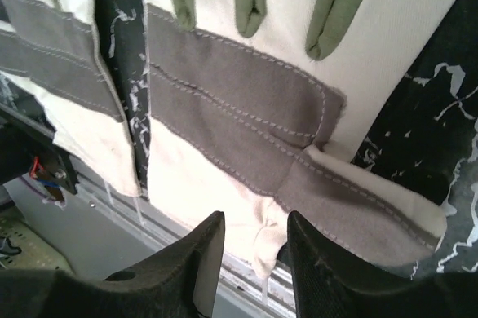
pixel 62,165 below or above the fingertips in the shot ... Above.
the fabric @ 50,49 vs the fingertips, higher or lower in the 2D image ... Higher.
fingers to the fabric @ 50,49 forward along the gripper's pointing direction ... 15.0 cm.
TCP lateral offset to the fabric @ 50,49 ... Left: 16.1 cm.
